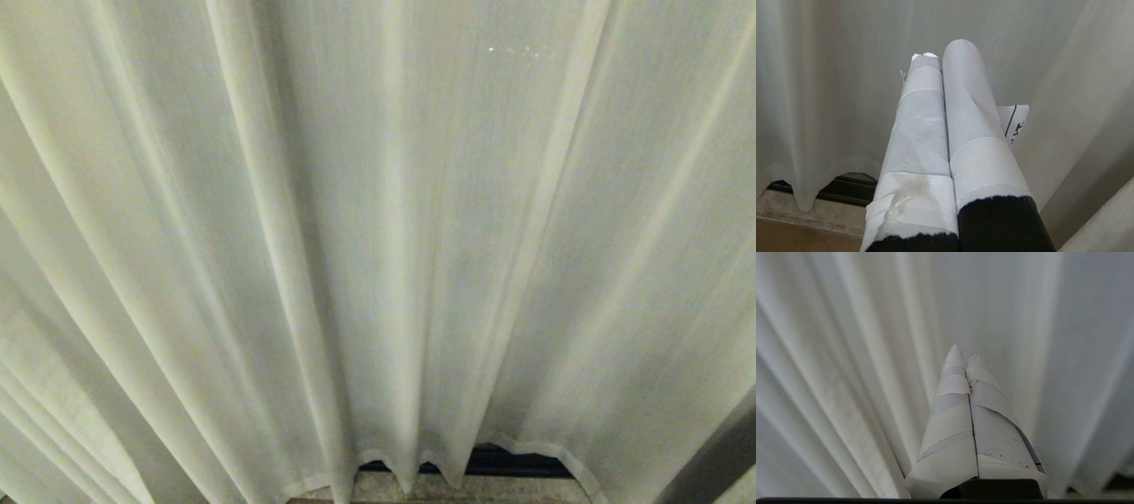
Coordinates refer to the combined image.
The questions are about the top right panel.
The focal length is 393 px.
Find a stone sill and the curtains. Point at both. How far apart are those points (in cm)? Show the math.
Stone sill: at (775, 206), depth ≈ 98.1 cm
Curtains: at (763, 20), depth ≈ 57.6 cm
Difference in the image plane ≈ 41.4 cm
Depth difference = 98.1 − 57.6 = 40.5 cm
Total distance = √(difference in the image plane² + depth difference²) = √(41.4² + 40.5²) = 57.9 cm
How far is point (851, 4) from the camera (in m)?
0.609
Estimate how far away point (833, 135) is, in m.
0.852
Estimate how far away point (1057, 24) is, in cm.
57.3
